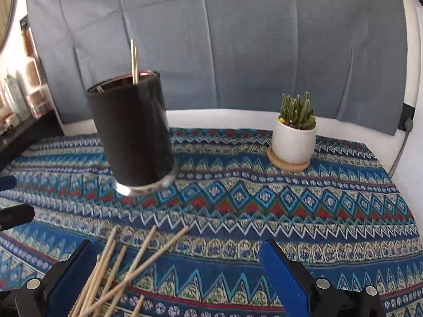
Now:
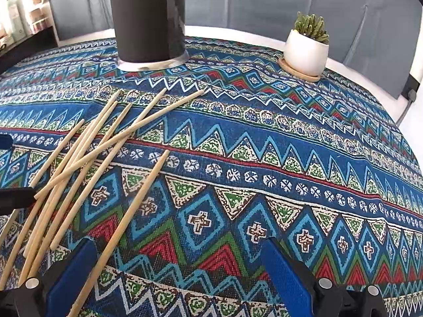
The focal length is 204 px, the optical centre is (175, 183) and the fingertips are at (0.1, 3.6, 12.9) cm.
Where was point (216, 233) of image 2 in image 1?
out of view
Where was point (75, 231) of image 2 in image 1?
out of view
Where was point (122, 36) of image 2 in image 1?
[114, 164]
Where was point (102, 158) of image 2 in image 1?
[108, 301]
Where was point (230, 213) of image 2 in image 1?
out of view
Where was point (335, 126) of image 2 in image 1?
[316, 233]
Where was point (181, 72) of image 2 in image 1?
[170, 199]
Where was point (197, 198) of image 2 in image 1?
out of view
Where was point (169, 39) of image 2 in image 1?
[155, 165]
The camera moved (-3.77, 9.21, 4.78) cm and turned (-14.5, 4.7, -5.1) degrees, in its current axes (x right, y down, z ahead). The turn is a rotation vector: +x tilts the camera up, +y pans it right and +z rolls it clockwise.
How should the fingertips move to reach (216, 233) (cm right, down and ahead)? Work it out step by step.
Match in image 1: out of view, so can't triangulate
Depth ≈ 12.0 cm
Right of the camera = (x − centre x) × depth / focal length = (216 − 175) × 12.0 / 204 = 2.4 cm
Down from the camera = (y − centre y) × depth / focal length = (233 − 183) × 12.0 / 204 = 2.9 cm
From the fingertips = (right, down, depth) − fingertips = (2.4, 2.9, 12.0) − (0.1, 3.6, 12.9) = (2.3, -0.7, -0.9) cm
Between the fingers? maybe
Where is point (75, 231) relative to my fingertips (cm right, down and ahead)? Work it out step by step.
Match in image 1: out of view, so can't triangulate
Depth ≈ 12.2 cm
Right of the camera ≈ -6.7 cm
Down from the camera ≈ 3.2 cm
From the fingertips = (right, down, depth) − fingertips = (-6.7, 3.2, 12.2) − (0.1, 3.6, 12.9) = (-6.8, -0.4, -0.7) cm
Between the fingers? no
